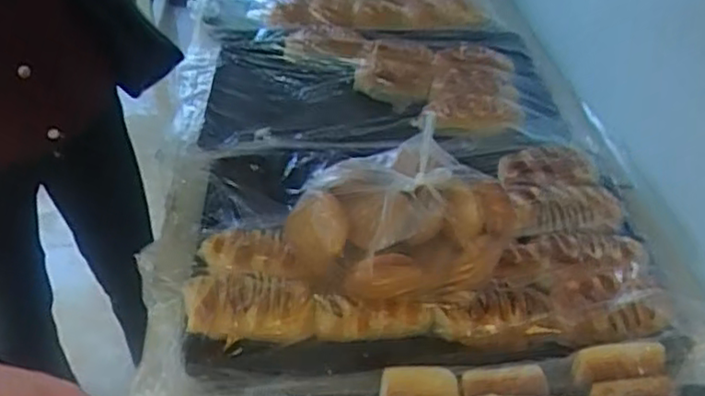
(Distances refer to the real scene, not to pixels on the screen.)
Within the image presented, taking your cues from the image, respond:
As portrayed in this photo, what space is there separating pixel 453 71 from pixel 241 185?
17.00 inches

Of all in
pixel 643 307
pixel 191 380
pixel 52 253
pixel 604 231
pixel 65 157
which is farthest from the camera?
pixel 52 253

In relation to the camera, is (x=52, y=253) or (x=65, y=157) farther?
(x=52, y=253)

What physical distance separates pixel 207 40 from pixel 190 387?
0.878 m

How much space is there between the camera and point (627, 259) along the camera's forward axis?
0.845 m

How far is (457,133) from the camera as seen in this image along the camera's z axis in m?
1.073

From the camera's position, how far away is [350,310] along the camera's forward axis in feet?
2.594

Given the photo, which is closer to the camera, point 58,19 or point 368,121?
point 58,19

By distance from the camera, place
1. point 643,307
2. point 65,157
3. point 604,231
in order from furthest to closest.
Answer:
point 65,157
point 604,231
point 643,307

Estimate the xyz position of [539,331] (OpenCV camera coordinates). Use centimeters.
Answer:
(21.1, 15.1, 76.3)

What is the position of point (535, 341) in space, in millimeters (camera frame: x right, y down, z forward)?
(206, 162, 764)

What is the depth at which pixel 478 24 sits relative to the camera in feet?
4.592

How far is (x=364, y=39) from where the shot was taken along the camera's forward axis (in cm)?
128.5

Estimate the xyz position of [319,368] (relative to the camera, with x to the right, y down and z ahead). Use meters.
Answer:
(-0.035, 0.184, 0.728)

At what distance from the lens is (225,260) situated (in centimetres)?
83.4

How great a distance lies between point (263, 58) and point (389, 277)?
72.8 centimetres

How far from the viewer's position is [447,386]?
71.0 centimetres

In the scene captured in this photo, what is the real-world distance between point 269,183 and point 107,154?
0.269 meters

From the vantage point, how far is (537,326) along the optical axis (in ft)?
2.495

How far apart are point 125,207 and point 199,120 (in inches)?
7.60

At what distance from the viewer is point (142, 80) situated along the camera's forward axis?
43.60 inches

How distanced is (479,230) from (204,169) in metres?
0.440

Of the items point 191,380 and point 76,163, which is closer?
point 191,380
